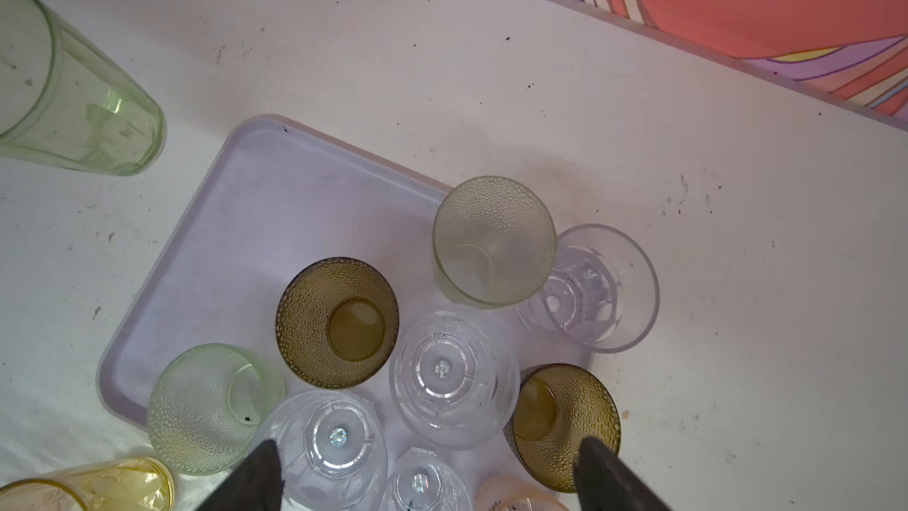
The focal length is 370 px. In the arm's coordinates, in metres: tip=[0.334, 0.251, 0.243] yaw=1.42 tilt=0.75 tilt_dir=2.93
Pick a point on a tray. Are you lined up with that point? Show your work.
Tray: at (298, 200)
Where the gripper would land, going straight down: (411, 395)
Error right in the picture ≈ -0.113 m
Error up in the picture ≈ 0.162 m
Picture right, in the arm's axes = (cos(yaw), sin(yaw)) = (cos(1.42), sin(1.42)) = (0.150, 0.989)
Picture up, in the arm's axes = (-sin(yaw), cos(yaw)) = (-0.989, 0.150)
Move = error right · picture right + error up · picture up = -0.113 · (0.150, 0.989) + 0.162 · (-0.989, 0.150) = (-0.177, -0.087) m
Goal = tip + move = (0.334, 0.251) + (-0.177, -0.087) = (0.157, 0.164) m
Distance to move = √((-0.177)² + (-0.087)²) = 0.197 m
Lined up (within 0.02 m)? 0.197 ≥ 0.02, so no
